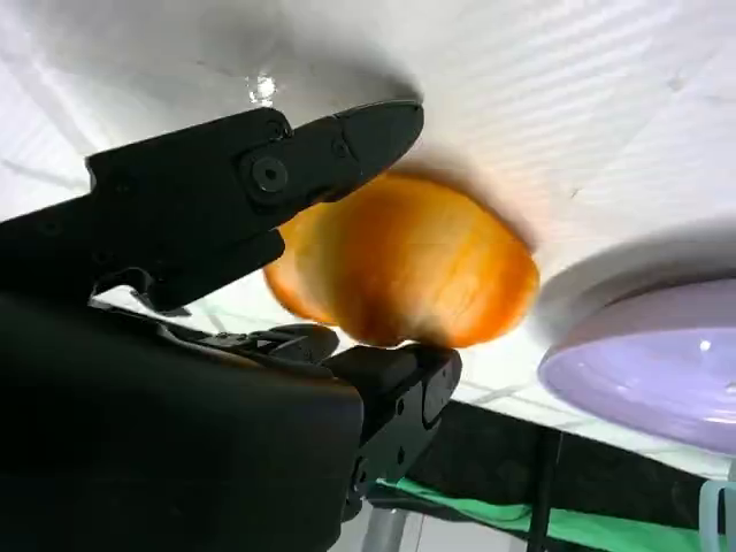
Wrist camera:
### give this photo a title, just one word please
grasp

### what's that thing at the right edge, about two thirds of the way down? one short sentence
it's a shiny light purple dish, like a plate or shallow bowl.

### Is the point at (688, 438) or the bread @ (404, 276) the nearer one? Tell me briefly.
The bread @ (404, 276), it seems.

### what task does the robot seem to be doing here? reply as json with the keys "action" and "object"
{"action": "grasping", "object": "orange-brown bread-like item"}

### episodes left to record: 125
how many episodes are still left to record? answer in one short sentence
there are 125 episodes left to record.

